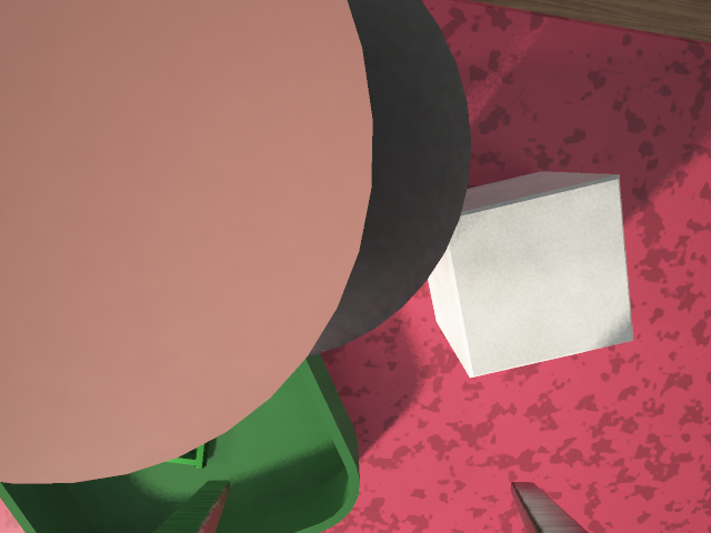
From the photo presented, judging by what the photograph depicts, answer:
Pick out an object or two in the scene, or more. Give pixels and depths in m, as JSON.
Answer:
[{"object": "cube", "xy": [534, 271], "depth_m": 0.140}, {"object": "bottle", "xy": [206, 210], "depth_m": 0.017}]

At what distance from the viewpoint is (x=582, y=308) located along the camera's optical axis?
5.64 inches

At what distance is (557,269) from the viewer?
14.0 centimetres

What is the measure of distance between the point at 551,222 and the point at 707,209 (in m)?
0.113

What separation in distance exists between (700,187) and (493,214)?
126 mm

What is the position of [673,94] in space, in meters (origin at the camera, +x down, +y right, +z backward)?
(-0.072, 0.134, -0.183)

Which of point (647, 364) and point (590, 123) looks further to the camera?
point (647, 364)

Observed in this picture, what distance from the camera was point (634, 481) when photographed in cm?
22.8

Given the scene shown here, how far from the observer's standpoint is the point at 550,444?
0.725 ft

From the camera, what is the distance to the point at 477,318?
0.143 meters

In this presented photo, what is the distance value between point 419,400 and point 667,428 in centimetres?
12.8

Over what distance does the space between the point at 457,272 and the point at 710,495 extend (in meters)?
0.217

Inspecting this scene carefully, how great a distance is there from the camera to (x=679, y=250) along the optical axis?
0.199m

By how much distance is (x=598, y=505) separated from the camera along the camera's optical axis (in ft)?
0.756

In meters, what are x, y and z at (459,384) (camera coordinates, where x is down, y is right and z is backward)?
(0.058, 0.051, -0.212)

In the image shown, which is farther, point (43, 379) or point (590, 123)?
point (590, 123)

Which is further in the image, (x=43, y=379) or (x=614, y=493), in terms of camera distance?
(x=614, y=493)

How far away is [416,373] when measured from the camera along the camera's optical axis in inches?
8.25
